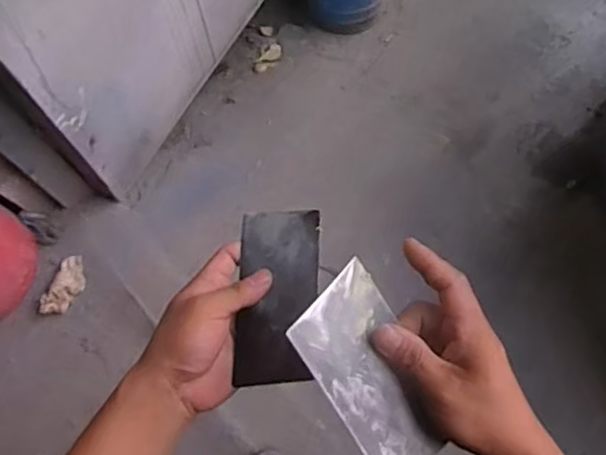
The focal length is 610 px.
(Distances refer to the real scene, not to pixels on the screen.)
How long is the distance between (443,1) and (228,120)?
84.7 centimetres

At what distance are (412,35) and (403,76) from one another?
163 mm

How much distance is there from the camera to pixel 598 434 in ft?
4.82

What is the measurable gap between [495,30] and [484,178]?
1.825 ft

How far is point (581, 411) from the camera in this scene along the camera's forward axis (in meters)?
1.51

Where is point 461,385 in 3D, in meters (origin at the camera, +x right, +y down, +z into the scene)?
(0.103, 0.099, 0.390)

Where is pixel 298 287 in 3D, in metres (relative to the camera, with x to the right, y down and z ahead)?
(-0.001, 0.043, 0.460)

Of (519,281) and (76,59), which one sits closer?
(76,59)

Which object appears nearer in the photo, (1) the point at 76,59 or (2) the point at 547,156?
(1) the point at 76,59

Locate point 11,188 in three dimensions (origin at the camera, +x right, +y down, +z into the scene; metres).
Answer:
(-0.651, -0.096, 1.406)

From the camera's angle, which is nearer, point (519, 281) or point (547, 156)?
point (519, 281)

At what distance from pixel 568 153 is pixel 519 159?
0.569 ft

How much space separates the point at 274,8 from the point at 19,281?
116.8 centimetres

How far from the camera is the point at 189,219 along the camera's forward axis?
62.65 inches

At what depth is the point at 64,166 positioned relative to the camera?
1440 millimetres

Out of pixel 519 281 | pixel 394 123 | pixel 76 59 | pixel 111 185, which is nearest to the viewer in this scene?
pixel 76 59

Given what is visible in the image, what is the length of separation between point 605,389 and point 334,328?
131.8 cm

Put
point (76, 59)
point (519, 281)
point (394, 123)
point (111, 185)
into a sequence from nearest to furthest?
point (76, 59)
point (111, 185)
point (519, 281)
point (394, 123)

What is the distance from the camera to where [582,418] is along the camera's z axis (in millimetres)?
1508

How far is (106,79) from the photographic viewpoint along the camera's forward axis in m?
1.25

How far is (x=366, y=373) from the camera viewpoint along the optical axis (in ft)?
1.34

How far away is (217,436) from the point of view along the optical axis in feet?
4.65

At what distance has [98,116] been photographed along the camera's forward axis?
1285mm
